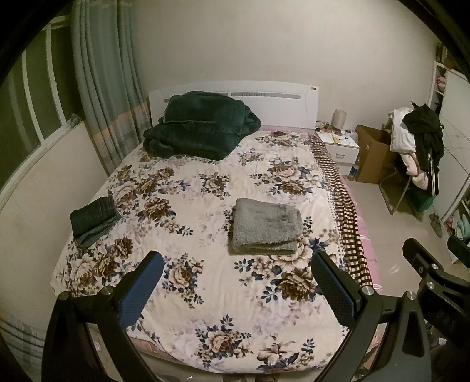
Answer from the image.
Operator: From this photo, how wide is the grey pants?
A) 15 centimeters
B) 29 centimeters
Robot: B)
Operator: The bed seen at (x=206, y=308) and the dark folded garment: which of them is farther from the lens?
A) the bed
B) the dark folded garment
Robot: B)
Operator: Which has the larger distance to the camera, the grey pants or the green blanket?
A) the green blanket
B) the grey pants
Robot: A)
